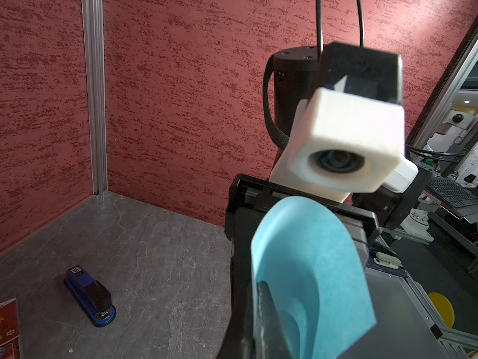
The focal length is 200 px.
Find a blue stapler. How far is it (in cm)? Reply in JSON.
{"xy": [91, 294], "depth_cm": 42.2}
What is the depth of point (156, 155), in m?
0.737
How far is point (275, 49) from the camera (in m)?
0.589
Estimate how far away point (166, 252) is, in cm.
62.5
